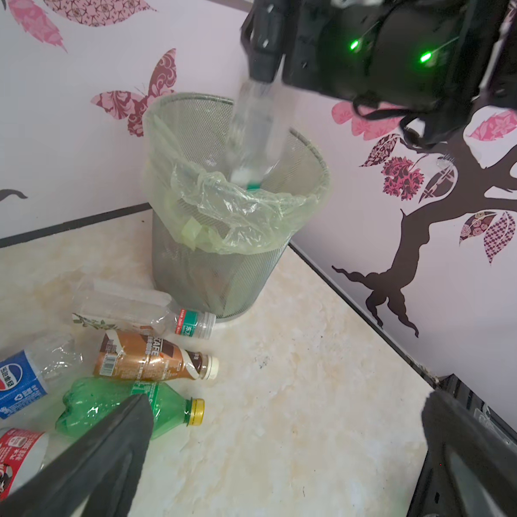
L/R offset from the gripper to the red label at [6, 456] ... left 27 cm
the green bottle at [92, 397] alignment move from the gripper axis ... left 23 cm; down 22 cm
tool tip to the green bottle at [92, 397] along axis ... 18 cm
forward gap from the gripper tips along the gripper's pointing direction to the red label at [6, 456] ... 11 cm
